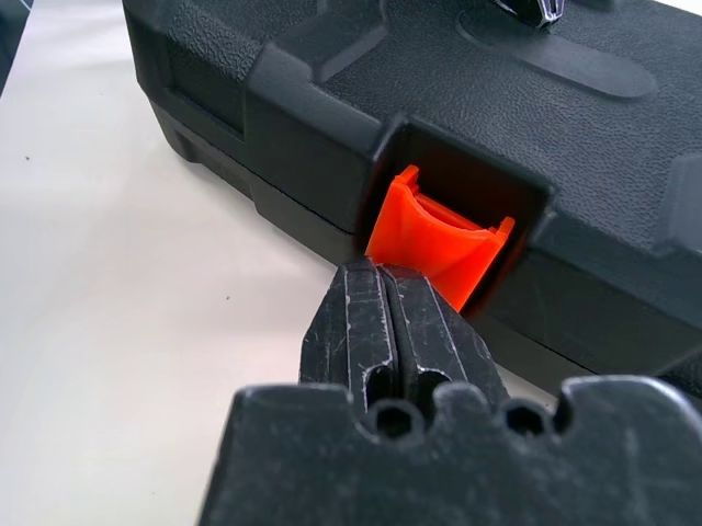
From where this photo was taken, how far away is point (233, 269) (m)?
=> roughly 0.144 m
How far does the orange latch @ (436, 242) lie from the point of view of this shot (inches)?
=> roughly 3.5 in
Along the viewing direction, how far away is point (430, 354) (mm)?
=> roughly 62 mm
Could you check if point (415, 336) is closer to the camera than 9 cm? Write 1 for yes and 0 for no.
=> 1
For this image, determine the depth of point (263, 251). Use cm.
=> roughly 15.0 cm
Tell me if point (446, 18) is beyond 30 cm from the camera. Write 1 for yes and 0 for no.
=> 0
